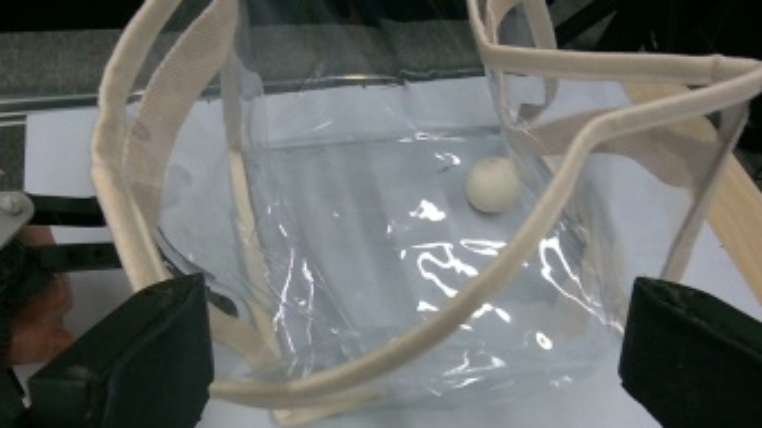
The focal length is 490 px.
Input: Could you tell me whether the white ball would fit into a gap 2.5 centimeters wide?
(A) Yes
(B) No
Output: B
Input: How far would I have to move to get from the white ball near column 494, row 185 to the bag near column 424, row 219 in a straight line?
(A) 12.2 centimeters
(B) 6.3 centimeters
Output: B
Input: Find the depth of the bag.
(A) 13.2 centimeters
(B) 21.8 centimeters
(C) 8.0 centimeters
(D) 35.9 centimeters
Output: D
